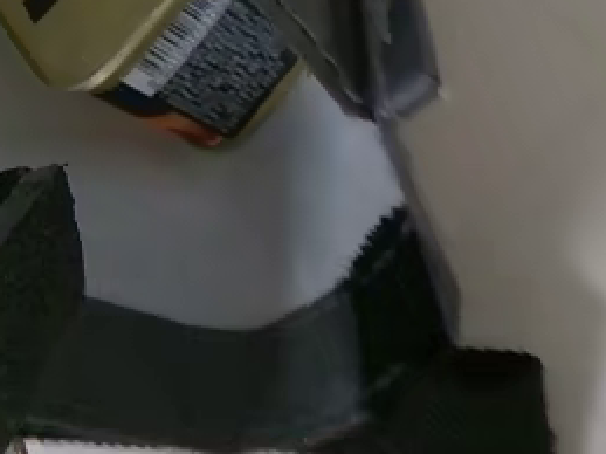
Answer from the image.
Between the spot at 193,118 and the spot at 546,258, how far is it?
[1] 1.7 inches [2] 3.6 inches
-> [2]
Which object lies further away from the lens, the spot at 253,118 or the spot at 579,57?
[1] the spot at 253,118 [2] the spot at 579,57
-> [1]
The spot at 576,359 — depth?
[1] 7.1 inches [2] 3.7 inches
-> [1]
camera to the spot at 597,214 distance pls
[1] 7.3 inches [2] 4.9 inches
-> [1]
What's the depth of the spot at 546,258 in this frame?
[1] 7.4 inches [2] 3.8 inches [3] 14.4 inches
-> [1]
